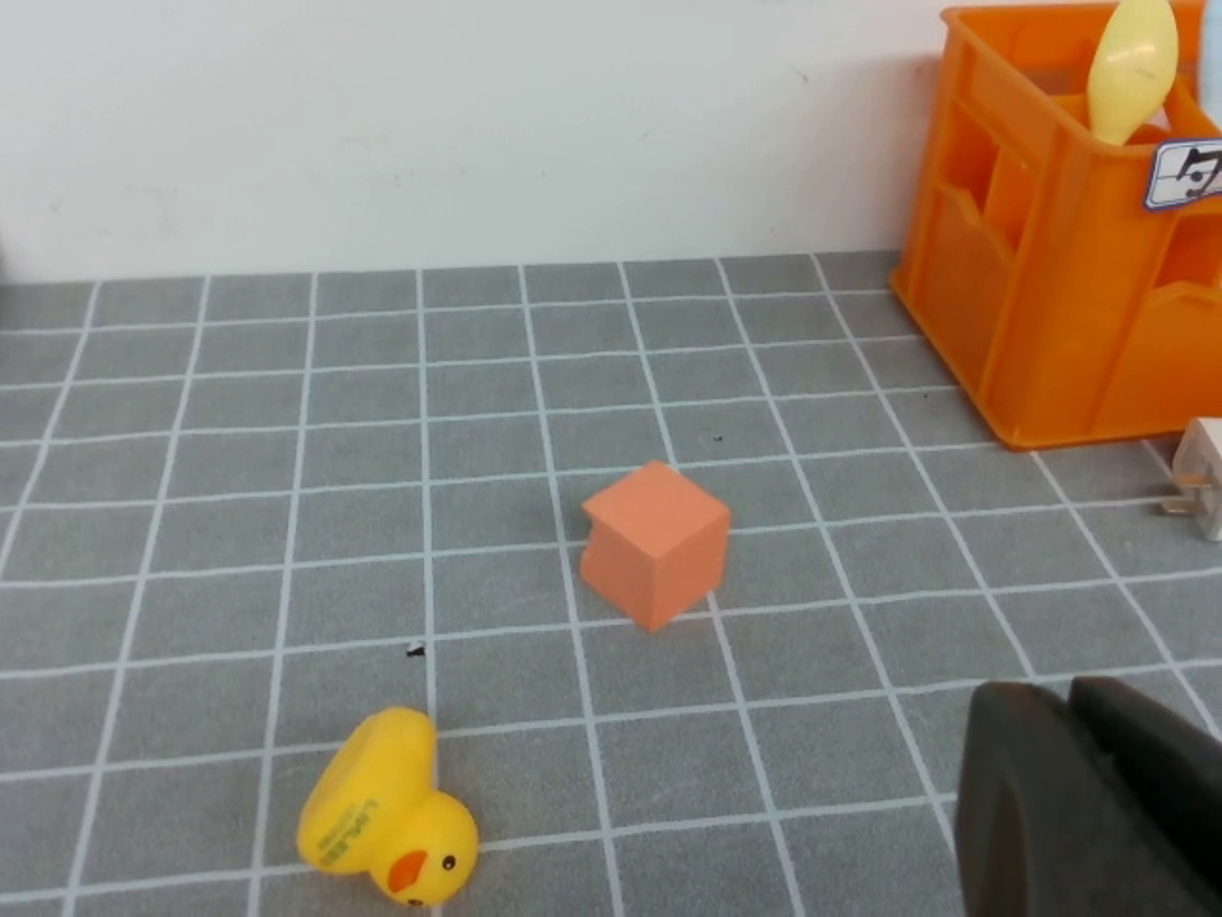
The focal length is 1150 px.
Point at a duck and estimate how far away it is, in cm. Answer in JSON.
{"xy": [388, 837], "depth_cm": 29.6}
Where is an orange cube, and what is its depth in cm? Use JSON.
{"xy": [653, 543], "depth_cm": 37.0}
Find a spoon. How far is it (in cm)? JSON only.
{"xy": [1133, 60], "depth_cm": 43.2}
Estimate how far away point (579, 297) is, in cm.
55.1
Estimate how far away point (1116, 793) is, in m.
0.088
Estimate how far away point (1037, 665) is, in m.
0.384
